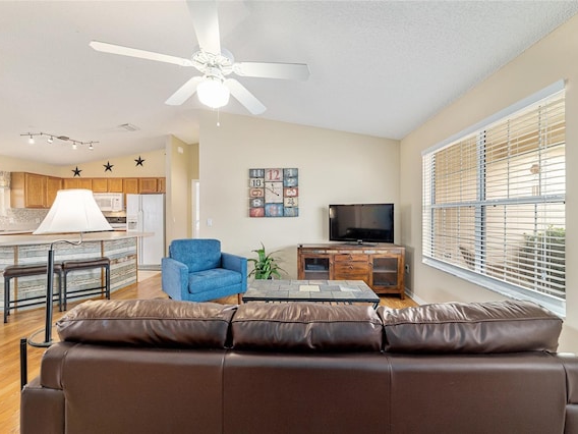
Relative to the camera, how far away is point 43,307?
353cm

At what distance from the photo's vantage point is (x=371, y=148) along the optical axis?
4.29 metres

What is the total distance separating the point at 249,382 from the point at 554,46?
252 cm

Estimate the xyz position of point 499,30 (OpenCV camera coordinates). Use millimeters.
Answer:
(1377, -1220, 1704)

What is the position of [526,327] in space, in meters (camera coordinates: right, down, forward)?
(0.78, 0.36, 0.85)

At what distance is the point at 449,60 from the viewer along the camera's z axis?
82.4 inches

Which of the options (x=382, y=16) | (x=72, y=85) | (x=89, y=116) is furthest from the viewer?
(x=89, y=116)

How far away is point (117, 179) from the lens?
20.5 feet

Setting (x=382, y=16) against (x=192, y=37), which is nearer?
(x=382, y=16)

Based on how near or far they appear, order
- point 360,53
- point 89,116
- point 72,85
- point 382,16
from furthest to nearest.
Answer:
1. point 89,116
2. point 72,85
3. point 360,53
4. point 382,16

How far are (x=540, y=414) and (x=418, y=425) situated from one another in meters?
0.37

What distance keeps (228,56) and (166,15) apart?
762mm

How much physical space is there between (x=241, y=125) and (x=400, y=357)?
4226 mm

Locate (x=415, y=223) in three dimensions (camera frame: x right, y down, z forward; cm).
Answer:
(180, 9, 372)

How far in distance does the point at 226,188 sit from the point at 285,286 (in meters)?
2.30

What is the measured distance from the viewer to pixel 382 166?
4.27 metres

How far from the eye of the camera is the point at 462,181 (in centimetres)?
272

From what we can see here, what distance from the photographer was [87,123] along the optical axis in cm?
439

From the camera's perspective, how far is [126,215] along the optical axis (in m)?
6.16

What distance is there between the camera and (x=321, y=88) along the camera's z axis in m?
2.95

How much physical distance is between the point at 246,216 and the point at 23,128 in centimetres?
379

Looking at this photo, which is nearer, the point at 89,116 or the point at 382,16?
the point at 382,16
